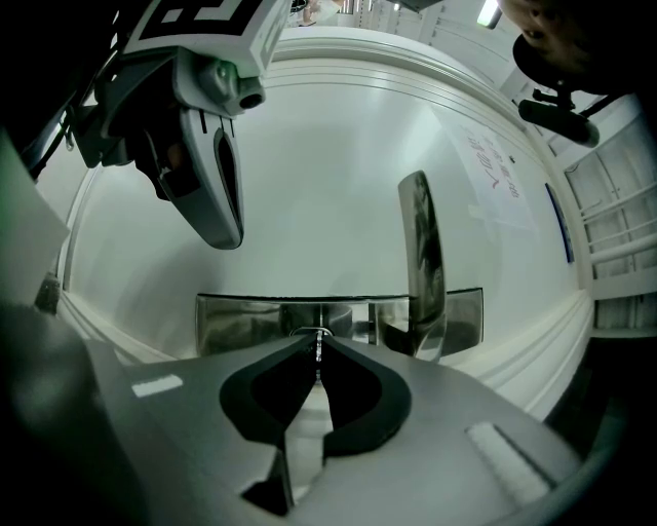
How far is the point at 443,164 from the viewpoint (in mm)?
182

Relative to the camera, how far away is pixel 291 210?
163 millimetres

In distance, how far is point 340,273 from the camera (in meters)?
0.15

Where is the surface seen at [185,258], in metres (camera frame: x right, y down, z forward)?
(-0.173, -0.001, 0.150)

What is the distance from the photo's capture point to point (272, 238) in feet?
0.52

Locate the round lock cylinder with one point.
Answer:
(305, 332)

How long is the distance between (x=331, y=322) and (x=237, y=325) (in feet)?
0.30

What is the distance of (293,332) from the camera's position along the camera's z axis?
0.13 metres

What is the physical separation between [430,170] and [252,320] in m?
0.29

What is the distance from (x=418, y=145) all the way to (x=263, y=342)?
0.33 metres

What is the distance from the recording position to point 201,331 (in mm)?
132

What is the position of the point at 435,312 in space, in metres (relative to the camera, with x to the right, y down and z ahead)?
(0.064, 0.031, 0.076)

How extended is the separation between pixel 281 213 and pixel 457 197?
0.777 ft

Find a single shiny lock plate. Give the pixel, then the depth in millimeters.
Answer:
[246, 321], 134 millimeters

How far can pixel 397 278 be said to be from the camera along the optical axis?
150mm

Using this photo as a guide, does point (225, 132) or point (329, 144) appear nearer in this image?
point (225, 132)

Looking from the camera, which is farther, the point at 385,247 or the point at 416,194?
the point at 385,247

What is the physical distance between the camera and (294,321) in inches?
5.32
